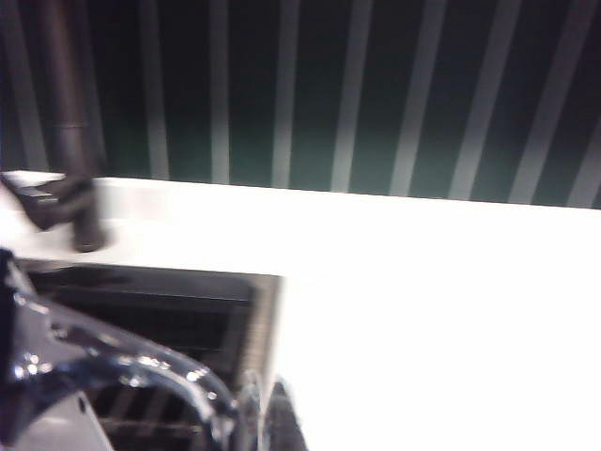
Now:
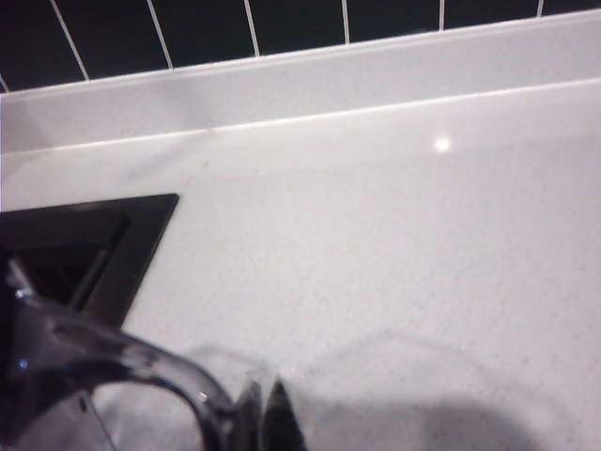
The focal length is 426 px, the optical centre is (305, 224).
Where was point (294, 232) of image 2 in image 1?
[372, 318]
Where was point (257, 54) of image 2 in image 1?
[346, 192]
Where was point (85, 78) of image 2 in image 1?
[222, 184]
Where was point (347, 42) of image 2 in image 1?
[402, 197]
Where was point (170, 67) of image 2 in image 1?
[282, 188]
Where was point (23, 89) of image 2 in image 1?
[174, 182]
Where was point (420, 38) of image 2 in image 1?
[448, 203]
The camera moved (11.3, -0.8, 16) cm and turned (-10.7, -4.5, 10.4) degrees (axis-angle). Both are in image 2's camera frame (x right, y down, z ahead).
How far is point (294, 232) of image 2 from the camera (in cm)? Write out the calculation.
In image 1: (372, 318)
Lens distortion: small
Without the rotation = (372, 318) rotated by (10.7, 4.5, -10.4) degrees = (414, 222)
Shift in x = 414 - 294 = 120 px
Pixels from centre = 414 - 305 = 109 px
Depth = (focal length × move right - pixels from centre × move ahead) / shift = (426 × 11.3 - 109 × 16) / 120 = (4813.8 - 1744) / 120 = 3069.8 / 120 = 25.6 cm
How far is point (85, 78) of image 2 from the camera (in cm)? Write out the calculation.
In image 1: (222, 184)
Lens distortion: small
Without the rotation = (222, 184) rotated by (10.7, 4.5, -10.4) degrees = (241, 116)
Shift in x = 241 - 85 = 156 px
Pixels from centre = 241 - 305 = -64 px
Depth = (focal length × move right - pixels from centre × move ahead) / shift = (426 × 11.3 - (-64) × 16) / 156 = (4813.8 - (-1024)) / 156 = 5837.8 / 156 = 37.4 cm
